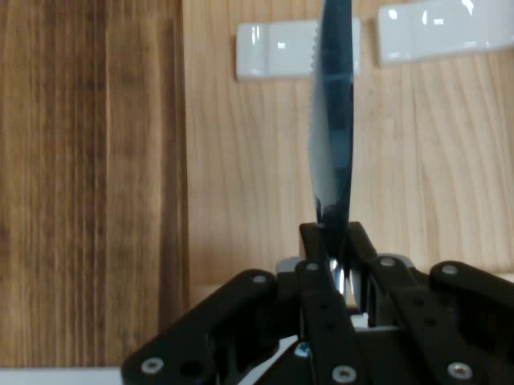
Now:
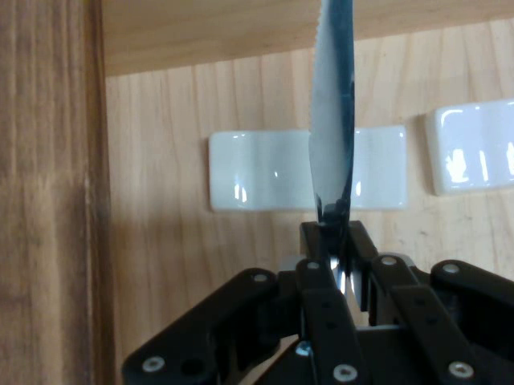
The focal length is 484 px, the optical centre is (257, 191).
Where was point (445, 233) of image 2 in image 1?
[384, 91]
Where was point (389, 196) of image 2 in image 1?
hidden
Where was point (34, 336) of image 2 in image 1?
[145, 96]
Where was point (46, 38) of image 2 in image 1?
out of view
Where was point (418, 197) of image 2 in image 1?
[369, 69]
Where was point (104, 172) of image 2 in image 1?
[182, 18]
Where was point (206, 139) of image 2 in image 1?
[234, 33]
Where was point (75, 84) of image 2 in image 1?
out of view
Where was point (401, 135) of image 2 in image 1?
[357, 25]
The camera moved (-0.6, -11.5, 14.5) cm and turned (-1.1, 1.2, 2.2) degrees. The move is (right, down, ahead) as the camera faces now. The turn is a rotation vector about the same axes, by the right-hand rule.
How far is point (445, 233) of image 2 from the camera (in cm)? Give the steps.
Match in image 1: (384, 91)
Lens distortion: small
Without the rotation = (384, 91) rotated by (1.1, -1.2, -2.2) degrees = (370, 77)
Parallax in y = 77 - 233 = -156 px
Pixels from centre = 77 - 191 = -114 px
Depth = (focal length × move down - pixels from centre × move ahead) / parallax = (484 × (-11.5) - (-114) × 14.5) / (-156) = (-5566 - (-1653)) / (-156) = -3913 / (-156) = 25.1 cm
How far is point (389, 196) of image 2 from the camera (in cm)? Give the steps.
Match in image 1: hidden, so can't triangulate
Depth by eye ≈ 24.6 cm
